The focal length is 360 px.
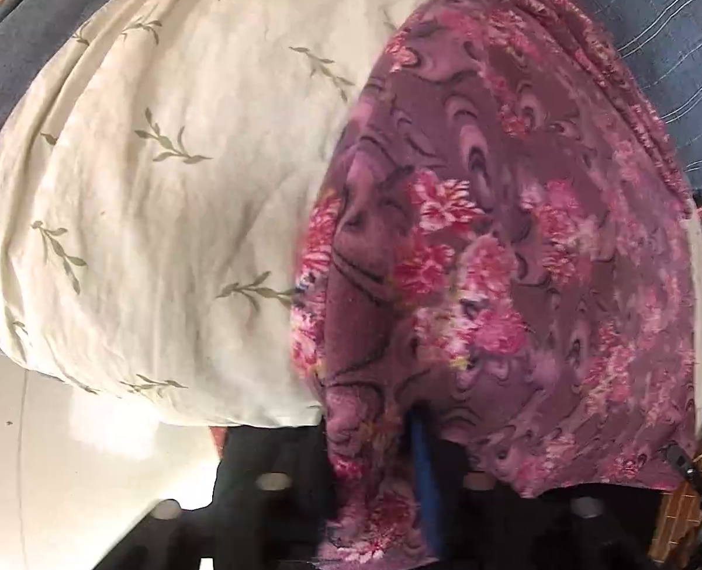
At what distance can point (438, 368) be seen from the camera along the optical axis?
105 millimetres

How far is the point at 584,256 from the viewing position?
0.141m

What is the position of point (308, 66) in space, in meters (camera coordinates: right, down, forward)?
(-0.017, -0.082, 0.117)

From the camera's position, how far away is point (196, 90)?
0.108 metres

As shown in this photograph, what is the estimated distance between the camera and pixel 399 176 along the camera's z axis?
0.099m

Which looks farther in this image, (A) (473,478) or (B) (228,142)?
(B) (228,142)

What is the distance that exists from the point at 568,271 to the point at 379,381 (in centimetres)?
10.2

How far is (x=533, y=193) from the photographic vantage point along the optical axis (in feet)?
0.423

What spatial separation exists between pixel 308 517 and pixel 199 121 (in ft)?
0.402

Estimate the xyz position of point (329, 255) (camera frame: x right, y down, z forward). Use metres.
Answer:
(-0.005, -0.007, 0.090)

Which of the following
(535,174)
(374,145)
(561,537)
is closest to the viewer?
(561,537)

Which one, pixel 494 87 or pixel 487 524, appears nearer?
pixel 487 524

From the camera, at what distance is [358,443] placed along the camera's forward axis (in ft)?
0.270

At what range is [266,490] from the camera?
6.6 cm

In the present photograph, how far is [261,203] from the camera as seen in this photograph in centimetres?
11.4

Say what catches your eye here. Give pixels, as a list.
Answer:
- pale floor (42, 464)

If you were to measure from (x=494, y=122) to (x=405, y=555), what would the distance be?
0.151 m

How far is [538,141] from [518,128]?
0.015 metres
